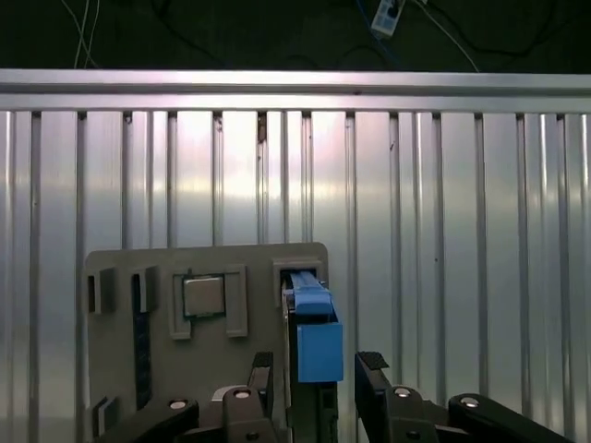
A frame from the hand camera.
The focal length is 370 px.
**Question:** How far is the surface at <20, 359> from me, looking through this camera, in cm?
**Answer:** 31.4 centimeters.

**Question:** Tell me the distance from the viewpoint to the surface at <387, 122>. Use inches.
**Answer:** 13.1 inches.

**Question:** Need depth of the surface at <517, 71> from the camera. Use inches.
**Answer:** 47.8 inches.

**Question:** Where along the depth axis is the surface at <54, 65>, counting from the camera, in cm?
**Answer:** 115.3 centimeters.

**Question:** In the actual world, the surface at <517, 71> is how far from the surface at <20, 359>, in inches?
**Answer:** 58.2 inches.

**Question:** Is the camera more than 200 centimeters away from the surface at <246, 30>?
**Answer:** No.

